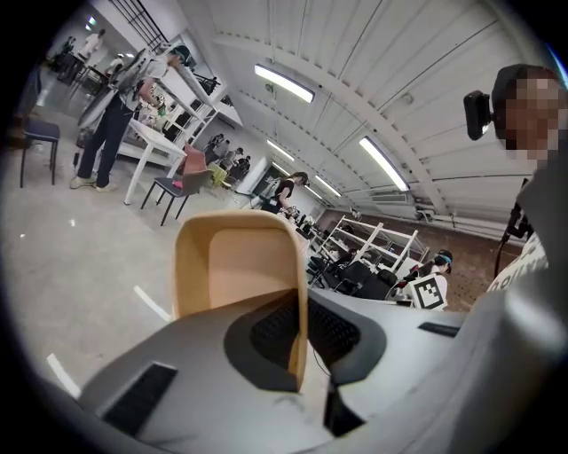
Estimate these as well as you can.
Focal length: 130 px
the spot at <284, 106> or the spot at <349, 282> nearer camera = spot at <349, 282>
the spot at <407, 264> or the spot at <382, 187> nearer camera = spot at <407, 264>
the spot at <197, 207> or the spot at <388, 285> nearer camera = spot at <388, 285>
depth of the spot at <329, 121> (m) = 2.27
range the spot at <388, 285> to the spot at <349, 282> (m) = 0.61
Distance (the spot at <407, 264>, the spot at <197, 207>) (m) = 3.65
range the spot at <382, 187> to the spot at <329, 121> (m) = 2.04
